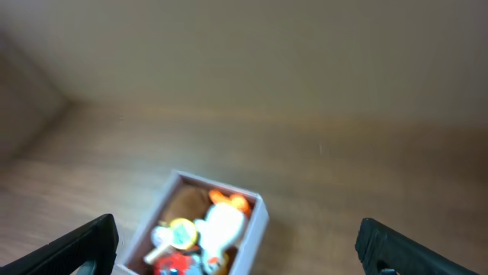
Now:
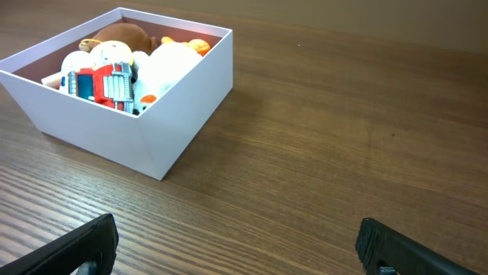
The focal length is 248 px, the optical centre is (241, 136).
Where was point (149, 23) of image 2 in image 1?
[200, 181]
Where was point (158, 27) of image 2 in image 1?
[208, 184]
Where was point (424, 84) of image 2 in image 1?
[441, 188]
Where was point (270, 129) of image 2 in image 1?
[302, 264]
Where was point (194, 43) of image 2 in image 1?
[236, 201]
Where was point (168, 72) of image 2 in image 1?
[222, 237]
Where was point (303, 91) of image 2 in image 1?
[327, 212]
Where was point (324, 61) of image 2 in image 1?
[345, 167]
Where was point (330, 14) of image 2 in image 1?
[347, 106]
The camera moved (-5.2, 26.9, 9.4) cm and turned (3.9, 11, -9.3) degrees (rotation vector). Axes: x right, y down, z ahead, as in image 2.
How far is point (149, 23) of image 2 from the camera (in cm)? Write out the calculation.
Match in image 1: (200, 181)
Lens distortion: small
Corrected for the turn = (200, 181) rotated by (-3.9, -11, 9.3) degrees = (139, 190)
Parallax in y = 190 - 23 = 167 px
Pixels from centre = 190 - 136 = 54 px
Depth = (focal length * move down - pixels from centre * move ahead) / parallax = (248 * 26.9 - 54 * 9.4) / 167 = (6671.2 - 507.6) / 167 = 6163.6 / 167 = 36.9 cm
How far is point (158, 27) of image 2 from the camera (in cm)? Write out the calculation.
Match in image 1: (208, 184)
Lens distortion: small
Corrected for the turn = (208, 184) rotated by (-3.9, -11, 9.3) degrees = (147, 194)
Parallax in y = 194 - 27 = 167 px
Pixels from centre = 194 - 136 = 58 px
Depth = (focal length * move down - pixels from centre * move ahead) / parallax = (248 * 26.9 - 58 * 9.4) / 167 = (6671.2 - 545.2) / 167 = 6126 / 167 = 36.7 cm
